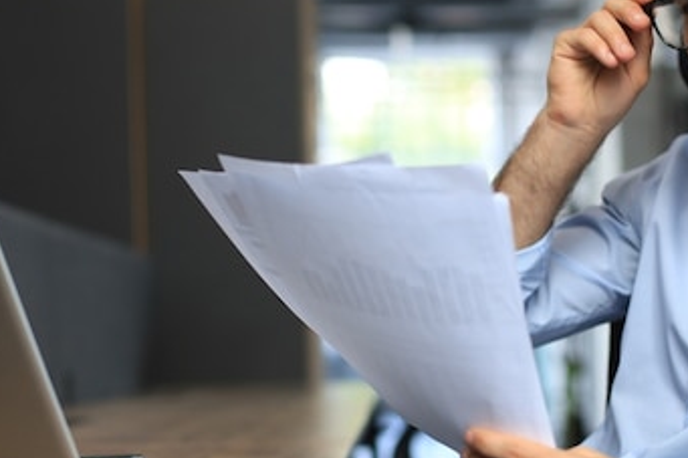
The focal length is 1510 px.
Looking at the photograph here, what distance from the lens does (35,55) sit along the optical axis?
16.3ft

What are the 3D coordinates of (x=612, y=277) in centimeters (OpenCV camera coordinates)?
(31, 6, 171)

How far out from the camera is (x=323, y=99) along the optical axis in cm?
1537

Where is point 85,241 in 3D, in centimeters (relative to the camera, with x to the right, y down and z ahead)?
(-63, 3, 373)

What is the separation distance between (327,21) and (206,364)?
940cm

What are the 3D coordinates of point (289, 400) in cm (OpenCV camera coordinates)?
(-13, 40, 354)

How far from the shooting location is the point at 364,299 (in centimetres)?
112

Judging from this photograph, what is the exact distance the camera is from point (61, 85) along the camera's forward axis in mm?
4937

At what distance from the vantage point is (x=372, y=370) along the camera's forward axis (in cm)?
123

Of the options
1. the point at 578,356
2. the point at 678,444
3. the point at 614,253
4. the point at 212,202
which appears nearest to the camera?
the point at 212,202

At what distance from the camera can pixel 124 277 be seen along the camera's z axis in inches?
169

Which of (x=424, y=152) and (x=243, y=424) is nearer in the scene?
(x=243, y=424)

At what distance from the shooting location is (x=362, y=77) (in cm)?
1554

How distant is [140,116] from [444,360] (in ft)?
12.9

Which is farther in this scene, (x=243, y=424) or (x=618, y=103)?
(x=243, y=424)

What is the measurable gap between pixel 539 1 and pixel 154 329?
349 inches

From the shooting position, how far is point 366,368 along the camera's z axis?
1.24 m

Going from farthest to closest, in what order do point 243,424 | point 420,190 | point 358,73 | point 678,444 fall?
1. point 358,73
2. point 243,424
3. point 678,444
4. point 420,190

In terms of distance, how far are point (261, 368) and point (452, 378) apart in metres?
3.74

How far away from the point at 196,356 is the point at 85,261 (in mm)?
1193

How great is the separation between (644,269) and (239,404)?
6.06 ft

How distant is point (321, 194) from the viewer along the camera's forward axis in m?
1.07

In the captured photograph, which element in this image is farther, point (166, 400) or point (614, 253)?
point (166, 400)
